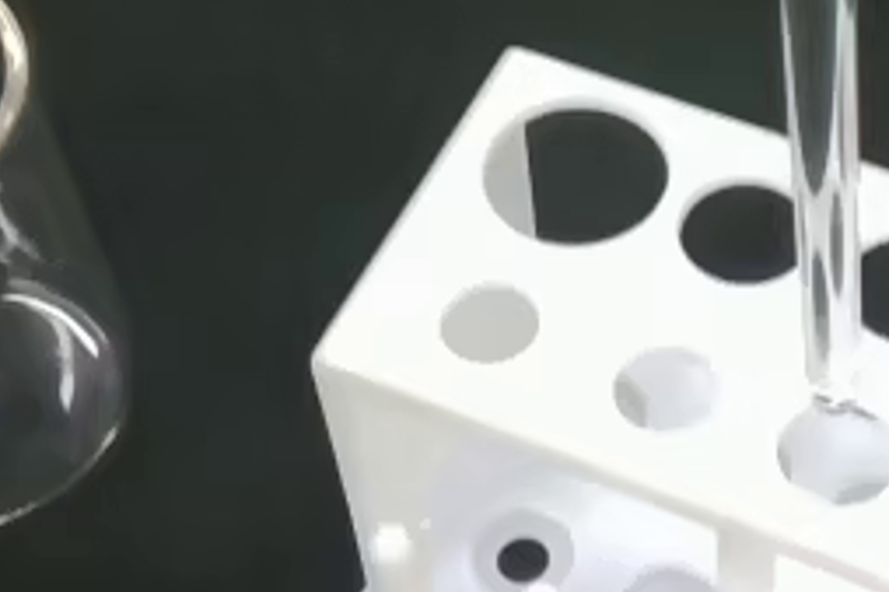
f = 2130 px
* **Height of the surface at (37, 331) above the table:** 0.04 meters
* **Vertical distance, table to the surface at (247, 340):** 0.00 meters
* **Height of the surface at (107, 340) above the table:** 0.02 meters
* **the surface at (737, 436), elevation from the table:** 0.09 meters
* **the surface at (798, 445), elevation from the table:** 0.08 meters
